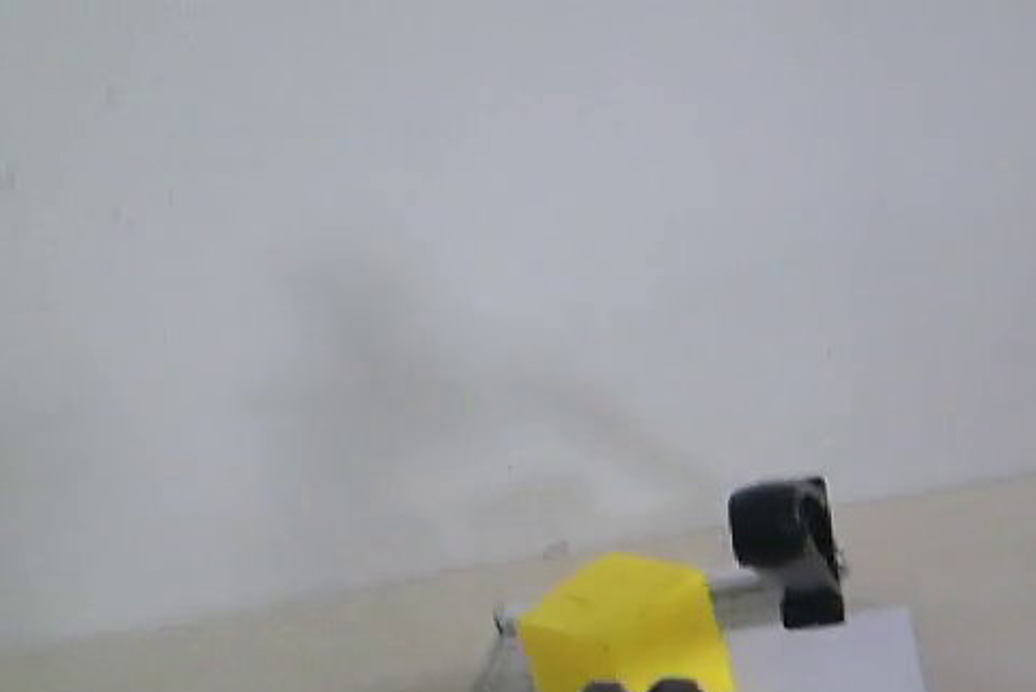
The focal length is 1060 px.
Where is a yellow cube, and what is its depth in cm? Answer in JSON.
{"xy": [630, 619], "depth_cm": 42.6}
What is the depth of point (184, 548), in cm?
77.7
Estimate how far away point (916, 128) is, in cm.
59.7
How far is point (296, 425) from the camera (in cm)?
72.5
